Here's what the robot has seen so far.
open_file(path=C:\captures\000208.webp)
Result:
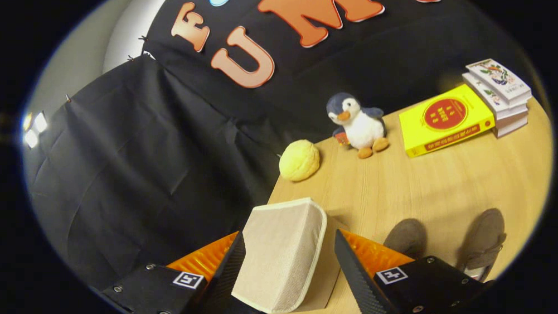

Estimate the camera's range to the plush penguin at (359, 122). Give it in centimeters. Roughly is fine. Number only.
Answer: 50
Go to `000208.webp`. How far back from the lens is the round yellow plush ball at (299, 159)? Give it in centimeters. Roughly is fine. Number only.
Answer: 64
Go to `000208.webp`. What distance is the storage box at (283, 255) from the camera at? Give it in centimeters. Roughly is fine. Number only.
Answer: 26
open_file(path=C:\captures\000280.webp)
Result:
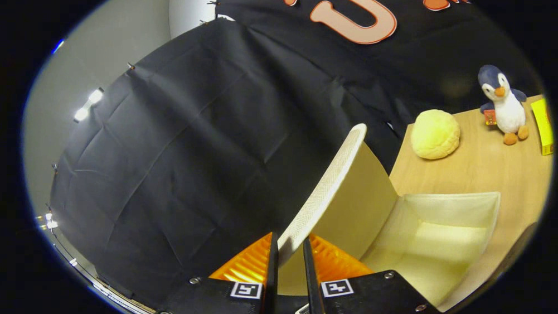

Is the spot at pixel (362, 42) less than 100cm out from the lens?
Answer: yes
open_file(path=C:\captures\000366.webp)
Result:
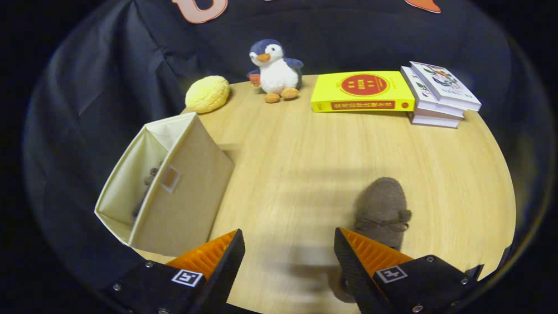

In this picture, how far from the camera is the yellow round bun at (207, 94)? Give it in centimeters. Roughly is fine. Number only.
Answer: 55
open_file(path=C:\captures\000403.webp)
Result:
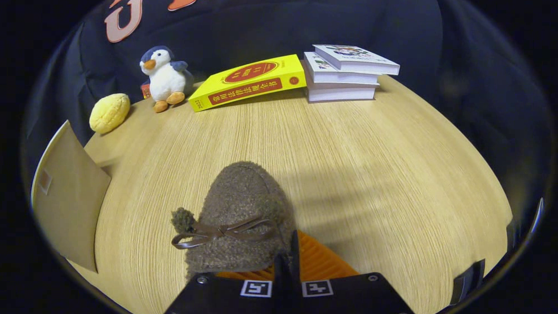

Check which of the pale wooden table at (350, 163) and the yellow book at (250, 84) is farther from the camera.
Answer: yellow book
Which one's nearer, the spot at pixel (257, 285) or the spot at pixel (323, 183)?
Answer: spot at pixel (257, 285)
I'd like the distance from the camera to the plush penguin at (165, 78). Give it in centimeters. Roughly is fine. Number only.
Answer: 39
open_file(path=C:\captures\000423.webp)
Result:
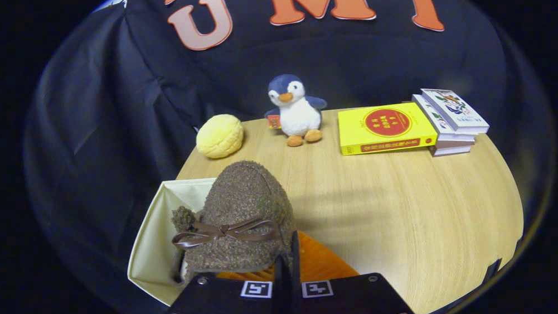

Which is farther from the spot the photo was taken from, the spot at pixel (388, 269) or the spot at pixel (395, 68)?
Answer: spot at pixel (395, 68)
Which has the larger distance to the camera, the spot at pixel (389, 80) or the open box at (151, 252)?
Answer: spot at pixel (389, 80)
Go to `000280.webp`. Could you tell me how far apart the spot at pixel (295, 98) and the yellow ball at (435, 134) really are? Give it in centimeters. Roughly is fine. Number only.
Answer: 67
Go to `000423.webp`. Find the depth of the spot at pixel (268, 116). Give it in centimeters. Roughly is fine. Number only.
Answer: 54
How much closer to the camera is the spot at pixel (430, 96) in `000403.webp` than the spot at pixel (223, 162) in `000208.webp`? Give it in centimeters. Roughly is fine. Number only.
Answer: 42
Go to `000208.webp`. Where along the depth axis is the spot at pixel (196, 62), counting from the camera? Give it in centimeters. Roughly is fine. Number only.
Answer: 83
